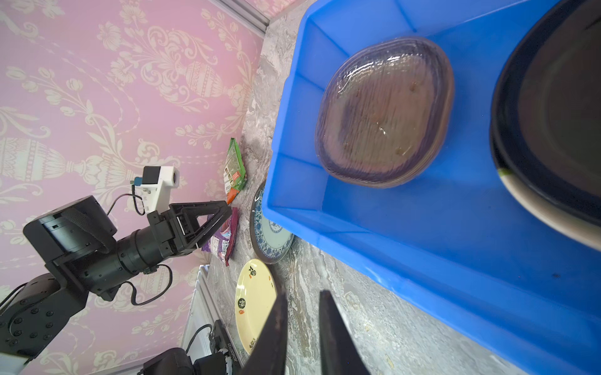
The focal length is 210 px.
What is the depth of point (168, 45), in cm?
52.0
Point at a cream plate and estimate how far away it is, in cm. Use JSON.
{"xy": [255, 288], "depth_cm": 41.5}
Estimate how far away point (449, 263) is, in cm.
18.5
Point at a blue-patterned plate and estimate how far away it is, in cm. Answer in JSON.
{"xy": [272, 240], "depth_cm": 39.7}
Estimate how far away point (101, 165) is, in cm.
49.3
